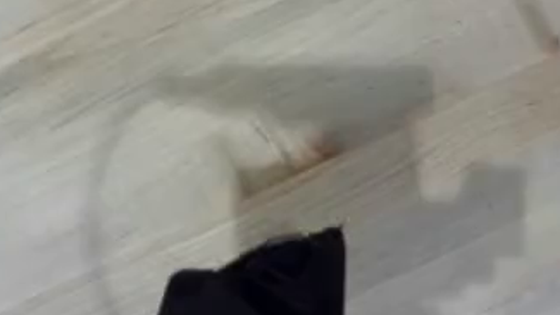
what is distance of the spot at pixel (21, 21) to the camera
Looks like 16.4 in.
the camera and the spot at pixel (305, 64) less than 9 in apart? (Y/N)
N
Based on this photo, what's the distance between the spot at pixel (21, 21) and the spot at pixel (404, 262)?
I get 11.4 in.
Quick one: depth of the spot at pixel (404, 262)?
16.4 in from the camera.
